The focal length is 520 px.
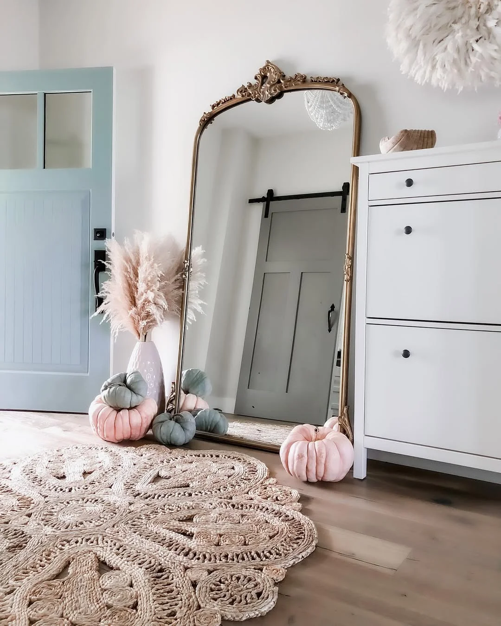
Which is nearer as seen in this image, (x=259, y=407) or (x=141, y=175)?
(x=259, y=407)

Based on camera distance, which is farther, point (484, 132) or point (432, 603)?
point (484, 132)

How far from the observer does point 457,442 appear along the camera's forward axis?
5.24ft

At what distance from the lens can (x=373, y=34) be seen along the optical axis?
6.99 ft

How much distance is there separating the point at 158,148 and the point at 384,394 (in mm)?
1812

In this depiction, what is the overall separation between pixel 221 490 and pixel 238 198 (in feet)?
4.24

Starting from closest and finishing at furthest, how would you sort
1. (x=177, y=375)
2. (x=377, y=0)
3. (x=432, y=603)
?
(x=432, y=603), (x=377, y=0), (x=177, y=375)

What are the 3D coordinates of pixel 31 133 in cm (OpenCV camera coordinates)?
(-121, -99, 289)

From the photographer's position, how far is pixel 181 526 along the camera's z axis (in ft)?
4.47

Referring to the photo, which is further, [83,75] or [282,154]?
[83,75]

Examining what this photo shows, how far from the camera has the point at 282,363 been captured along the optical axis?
2141 millimetres

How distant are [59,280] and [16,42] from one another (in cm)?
145

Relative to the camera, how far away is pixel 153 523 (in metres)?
1.39

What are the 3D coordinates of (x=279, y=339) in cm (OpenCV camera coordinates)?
(12, 11, 216)

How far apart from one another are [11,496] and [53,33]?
272 centimetres

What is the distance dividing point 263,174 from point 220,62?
0.71m

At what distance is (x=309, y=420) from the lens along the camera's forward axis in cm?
208

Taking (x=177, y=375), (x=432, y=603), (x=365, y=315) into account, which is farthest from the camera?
(x=177, y=375)

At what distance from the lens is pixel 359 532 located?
138 centimetres

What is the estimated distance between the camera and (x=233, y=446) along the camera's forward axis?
2.22 m

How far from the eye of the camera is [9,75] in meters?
2.86

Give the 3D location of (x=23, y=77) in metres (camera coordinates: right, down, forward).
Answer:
(-1.24, -1.29, 2.85)

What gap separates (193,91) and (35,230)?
113 centimetres
